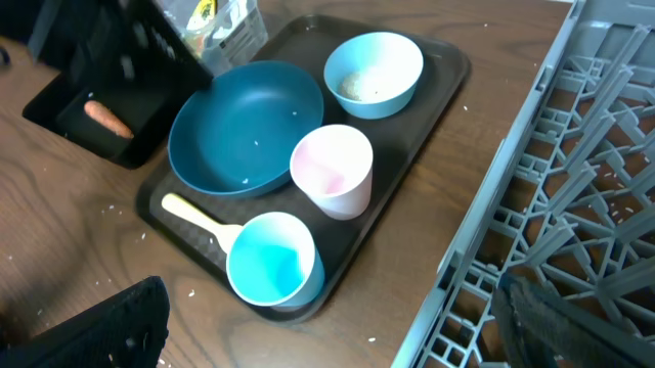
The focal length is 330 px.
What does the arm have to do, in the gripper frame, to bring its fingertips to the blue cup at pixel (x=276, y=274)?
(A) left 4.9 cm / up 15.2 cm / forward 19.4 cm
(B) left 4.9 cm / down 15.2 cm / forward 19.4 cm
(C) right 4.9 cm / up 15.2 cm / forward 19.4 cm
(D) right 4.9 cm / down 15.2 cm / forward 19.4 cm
(B)
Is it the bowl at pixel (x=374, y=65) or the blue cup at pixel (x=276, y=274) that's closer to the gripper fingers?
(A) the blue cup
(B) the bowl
(A)
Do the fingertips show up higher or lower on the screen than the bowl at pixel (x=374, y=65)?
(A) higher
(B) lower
(B)
